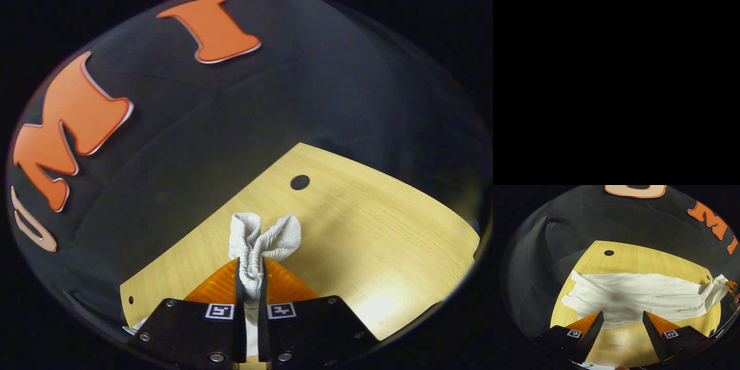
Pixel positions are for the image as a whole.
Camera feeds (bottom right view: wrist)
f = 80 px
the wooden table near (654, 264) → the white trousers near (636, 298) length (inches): 9.6
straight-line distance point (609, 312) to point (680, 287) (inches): 13.9
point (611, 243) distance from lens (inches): 19.7
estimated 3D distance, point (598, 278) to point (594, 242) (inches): 13.6
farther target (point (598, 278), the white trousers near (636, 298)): point (598, 278)
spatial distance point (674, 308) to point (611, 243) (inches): 21.4
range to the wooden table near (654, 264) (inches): 15.6
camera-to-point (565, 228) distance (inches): 12.7
